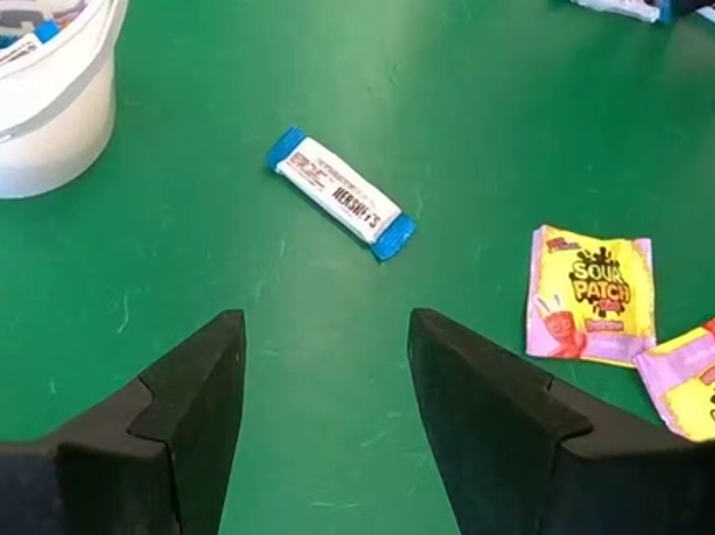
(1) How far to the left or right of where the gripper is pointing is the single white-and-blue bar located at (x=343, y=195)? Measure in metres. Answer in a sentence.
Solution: The lateral move that lines the hand up with the single white-and-blue bar located at (x=343, y=195) is 0.023 m to the right.
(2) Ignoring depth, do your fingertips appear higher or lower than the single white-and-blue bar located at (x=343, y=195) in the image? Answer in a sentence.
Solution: The fingertips are lower in the image.
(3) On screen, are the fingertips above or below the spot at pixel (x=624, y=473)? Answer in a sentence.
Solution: In the picture, the fingertips are above the spot at pixel (x=624, y=473).
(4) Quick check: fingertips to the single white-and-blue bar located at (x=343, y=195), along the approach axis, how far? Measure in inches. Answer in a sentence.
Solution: Along the tool axis, the single white-and-blue bar located at (x=343, y=195) sits beyond the tool tip by 8.1 in.
